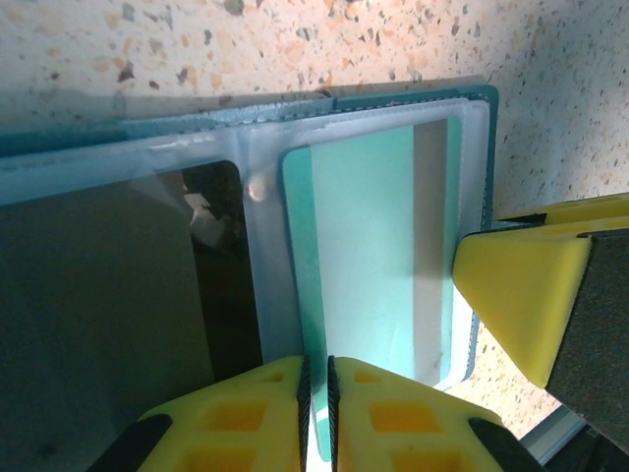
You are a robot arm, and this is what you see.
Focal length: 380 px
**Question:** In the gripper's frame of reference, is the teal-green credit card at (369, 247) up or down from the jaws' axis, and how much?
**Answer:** The gripper should go 2.7 centimeters up.

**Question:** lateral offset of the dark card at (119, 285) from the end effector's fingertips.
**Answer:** Probably 3.5 centimeters to the left.

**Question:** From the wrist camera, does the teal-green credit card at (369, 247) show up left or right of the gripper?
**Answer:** My answer: right.

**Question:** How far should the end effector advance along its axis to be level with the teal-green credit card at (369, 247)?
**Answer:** Something like 1.7 centimeters.

